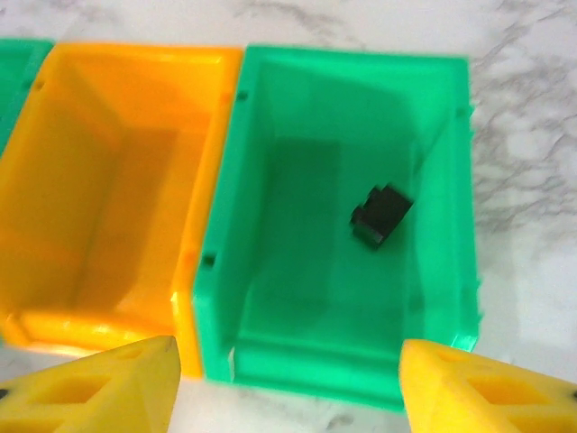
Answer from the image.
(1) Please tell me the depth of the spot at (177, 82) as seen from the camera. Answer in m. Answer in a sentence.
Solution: Seen from the camera, the spot at (177, 82) lies at a depth of 0.222 meters.
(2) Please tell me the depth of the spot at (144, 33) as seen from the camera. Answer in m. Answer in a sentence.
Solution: Seen from the camera, the spot at (144, 33) lies at a depth of 0.316 meters.
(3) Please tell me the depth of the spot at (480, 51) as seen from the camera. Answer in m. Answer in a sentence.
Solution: Seen from the camera, the spot at (480, 51) lies at a depth of 0.278 meters.
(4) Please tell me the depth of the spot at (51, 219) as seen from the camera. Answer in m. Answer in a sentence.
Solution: Seen from the camera, the spot at (51, 219) lies at a depth of 0.215 meters.
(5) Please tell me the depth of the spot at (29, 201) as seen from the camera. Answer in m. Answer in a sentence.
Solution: Seen from the camera, the spot at (29, 201) lies at a depth of 0.198 meters.
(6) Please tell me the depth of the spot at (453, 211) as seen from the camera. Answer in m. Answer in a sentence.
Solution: Seen from the camera, the spot at (453, 211) lies at a depth of 0.164 meters.
